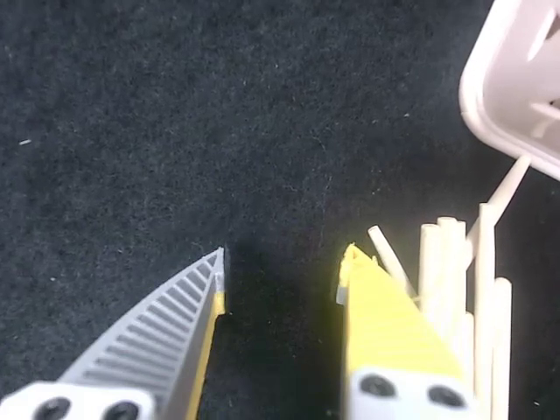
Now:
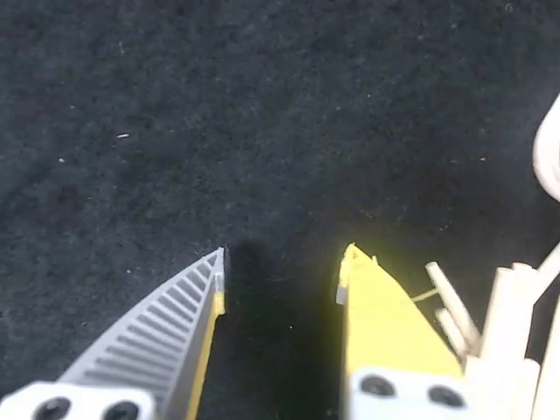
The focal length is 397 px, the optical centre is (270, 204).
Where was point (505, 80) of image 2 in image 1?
[419, 29]
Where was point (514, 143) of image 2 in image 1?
[438, 94]
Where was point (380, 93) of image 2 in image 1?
[290, 62]
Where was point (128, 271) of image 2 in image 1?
[58, 280]
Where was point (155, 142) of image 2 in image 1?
[64, 145]
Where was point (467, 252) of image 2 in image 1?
[405, 212]
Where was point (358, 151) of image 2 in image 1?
[276, 125]
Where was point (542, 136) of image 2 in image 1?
[466, 82]
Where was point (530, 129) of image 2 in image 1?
[453, 77]
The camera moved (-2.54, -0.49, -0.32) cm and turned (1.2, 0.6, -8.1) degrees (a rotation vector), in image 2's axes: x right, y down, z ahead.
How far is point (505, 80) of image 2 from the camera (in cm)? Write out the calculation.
In image 1: (419, 29)
Lens distortion: small
Without the rotation = (419, 29) rotated by (-1.2, -0.6, 8.1) degrees = (435, 62)
Shift in x = 435 - 505 = -70 px
Pixels from centre = 435 - 270 = 165 px
Depth = (focal length * move right - pixels from centre * move ahead) / shift = (397 * (-2.54) - 165 * (-0.32)) / (-70) = (-1008.38 - (-52.8)) / (-70) = -955.58 / (-70) = 13.7 cm
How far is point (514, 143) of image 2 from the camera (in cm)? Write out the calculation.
In image 1: (438, 94)
Lens distortion: small
Without the rotation = (438, 94) rotated by (-1.2, -0.6, 8.1) degrees = (445, 128)
Shift in x = 445 - 514 = -69 px
Pixels from centre = 445 - 270 = 175 px
Depth = (focal length * move right - pixels from centre * move ahead) / shift = (397 * (-2.54) - 175 * (-0.32)) / (-69) = (-1008.38 - (-56)) / (-69) = -952.38 / (-69) = 13.8 cm
